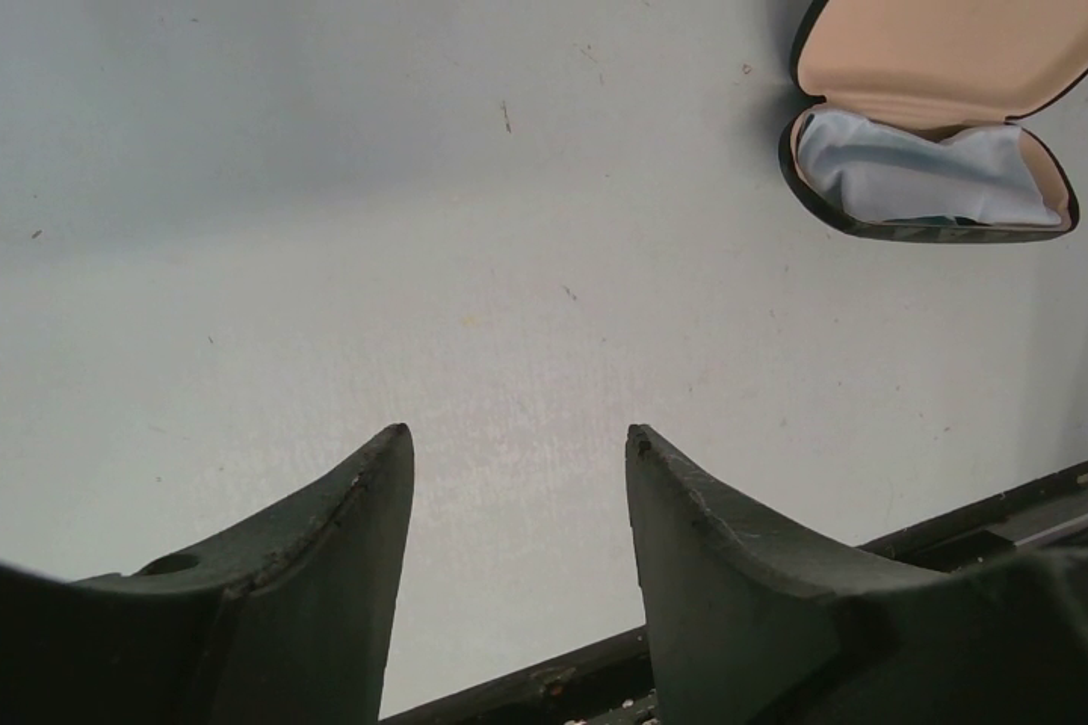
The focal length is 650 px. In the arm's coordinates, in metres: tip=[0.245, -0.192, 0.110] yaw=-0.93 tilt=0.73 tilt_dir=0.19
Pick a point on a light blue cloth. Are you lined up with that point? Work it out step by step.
Light blue cloth: pixel (892, 174)
Going straight down, the gripper lands at: (421, 353)
Error right in the picture ≈ 0.192 m
Error up in the picture ≈ 0.065 m
Picture right, in the arm's axes = (cos(yaw), sin(yaw)) = (cos(-0.93), sin(-0.93)) = (0.598, -0.802)
Picture up, in the arm's axes = (-sin(yaw), cos(yaw)) = (0.802, 0.598)
Move = error right * picture right + error up * picture up = 0.192 * (0.598, -0.802) + 0.065 * (0.802, 0.598) = (0.167, -0.115) m
Target = tip + move = (0.245, -0.192) + (0.167, -0.115) = (0.412, -0.307) m
Distance to move = sqrt(0.167^2 + (-0.115)^2) = 0.203 m
Lined up (within 0.02 m)? 0.203 >= 0.02, so no
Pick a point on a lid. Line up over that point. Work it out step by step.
Lid: pixel (933, 64)
Going straight down, the gripper lands at: (421, 353)
Error right in the picture ≈ 0.237 m
Error up in the picture ≈ 0.115 m
Picture right, in the arm's axes = (cos(yaw), sin(yaw)) = (cos(-0.93), sin(-0.93)) = (0.598, -0.802)
Picture up, in the arm's axes = (-sin(yaw), cos(yaw)) = (0.802, 0.598)
Move = error right * picture right + error up * picture up = 0.237 * (0.598, -0.802) + 0.115 * (0.802, 0.598) = (0.234, -0.121) m
Target = tip + move = (0.245, -0.192) + (0.234, -0.121) = (0.479, -0.313) m
Distance to move = sqrt(0.234^2 + (-0.121)^2) = 0.263 m
Lined up to begin with (within 0.02 m)? 0.263 >= 0.02, so no
